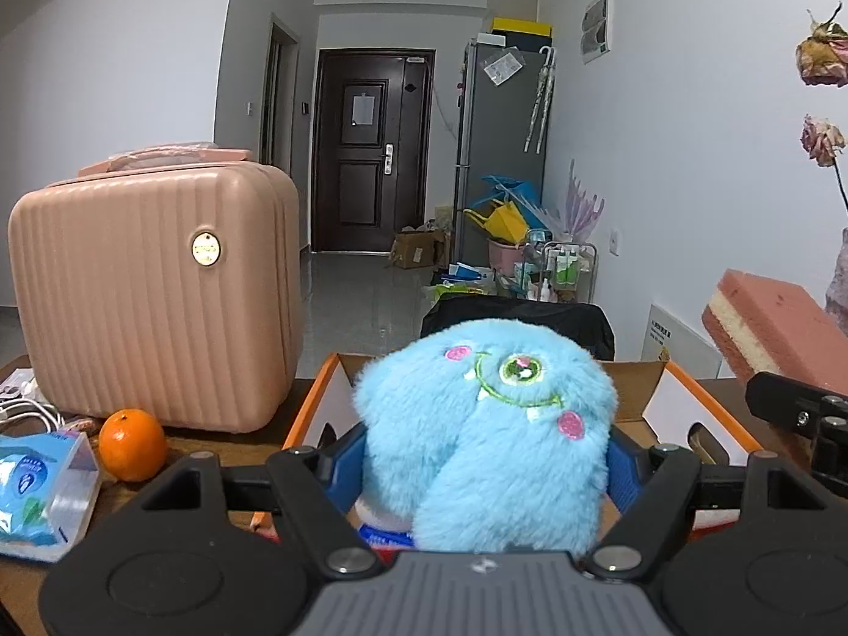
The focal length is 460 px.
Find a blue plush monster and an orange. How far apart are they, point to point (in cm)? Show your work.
Blue plush monster: pixel (489, 432), depth ~ 12.3 cm
Orange: pixel (133, 445), depth ~ 26.6 cm
Gap across the image ~ 28.5 cm
Depth gap = 26.6 - 12.3 = 14.3 cm
Distance = sqrt(gap across the image**2 + depth gap**2) = sqrt(28.5**2 + 14.3**2) = 31.9 cm
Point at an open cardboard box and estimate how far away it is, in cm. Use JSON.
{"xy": [684, 395], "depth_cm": 39.4}
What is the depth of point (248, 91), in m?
2.443
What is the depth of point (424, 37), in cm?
391.3
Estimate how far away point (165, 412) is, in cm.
33.2
